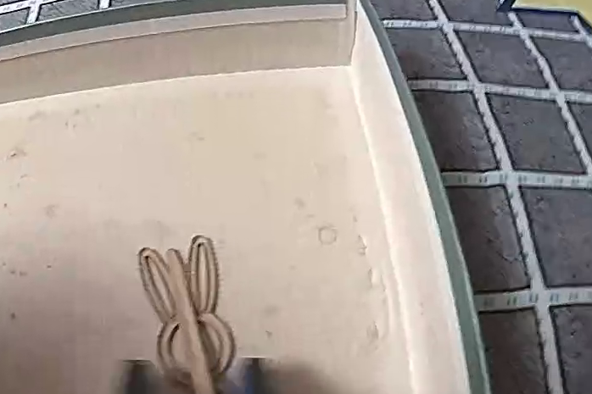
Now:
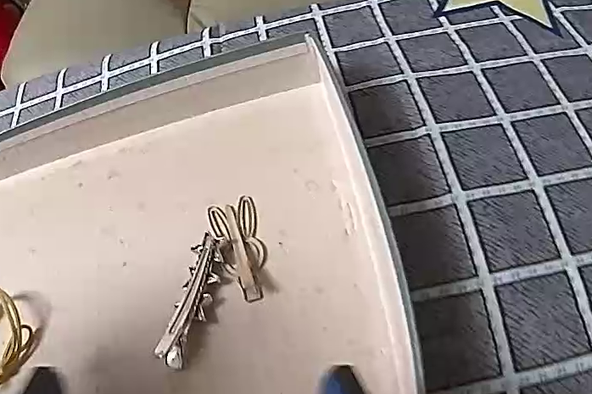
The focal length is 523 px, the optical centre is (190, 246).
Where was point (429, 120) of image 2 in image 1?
[504, 162]
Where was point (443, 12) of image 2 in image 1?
[512, 7]
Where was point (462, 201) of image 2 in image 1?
[542, 303]
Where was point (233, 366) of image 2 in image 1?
out of view
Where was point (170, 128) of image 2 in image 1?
[114, 93]
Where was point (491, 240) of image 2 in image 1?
[573, 373]
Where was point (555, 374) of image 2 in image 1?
out of view
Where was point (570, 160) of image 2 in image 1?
out of view
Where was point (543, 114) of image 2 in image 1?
out of view
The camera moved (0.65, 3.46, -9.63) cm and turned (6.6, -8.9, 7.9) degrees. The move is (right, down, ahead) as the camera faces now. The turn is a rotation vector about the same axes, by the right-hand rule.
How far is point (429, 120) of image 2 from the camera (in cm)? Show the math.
Match in image 1: (504, 162)
Lens distortion: too large to triangulate
Depth ≈ 23.5 cm
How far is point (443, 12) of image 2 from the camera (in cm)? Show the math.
Match in image 1: (512, 7)
Lens distortion: too large to triangulate
Depth ≈ 27.9 cm
